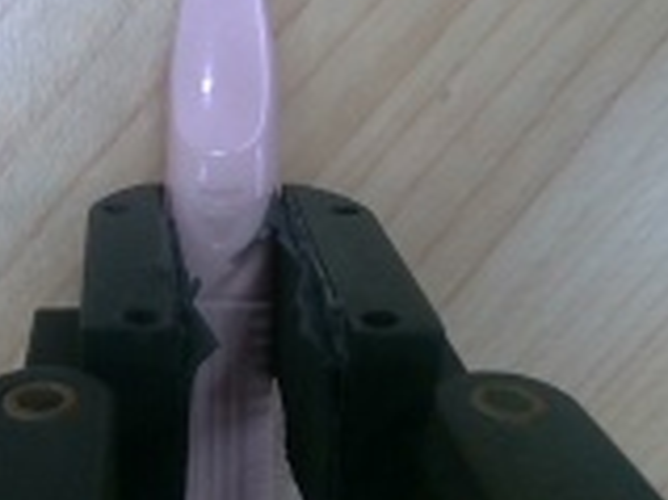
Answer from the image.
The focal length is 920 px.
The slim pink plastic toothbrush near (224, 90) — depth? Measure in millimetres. 95
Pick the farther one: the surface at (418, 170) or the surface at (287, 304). surface at (418, 170)
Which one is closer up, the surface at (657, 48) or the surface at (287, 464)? surface at (287, 464)
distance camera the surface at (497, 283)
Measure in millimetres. 125
